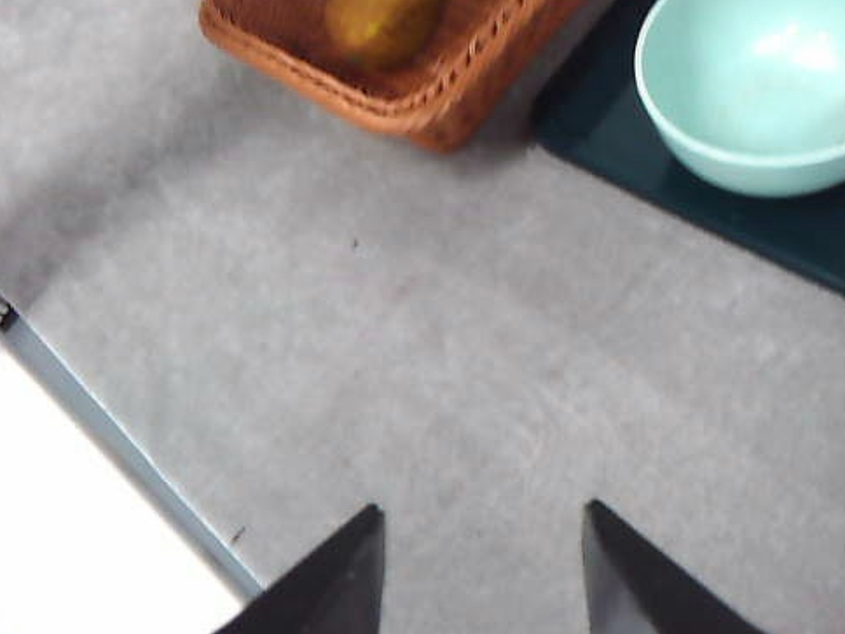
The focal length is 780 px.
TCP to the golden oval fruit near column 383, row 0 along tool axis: 34.2 cm.
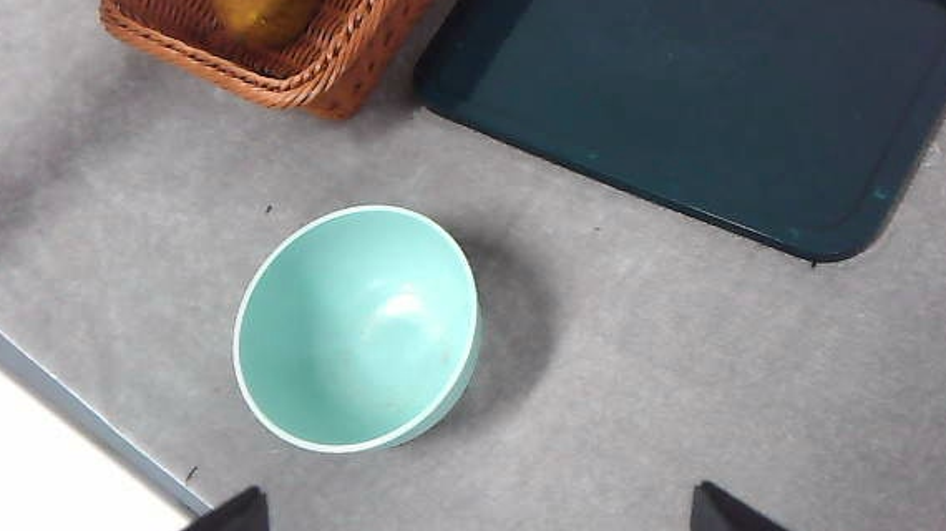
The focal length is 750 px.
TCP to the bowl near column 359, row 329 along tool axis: 26.2 cm.
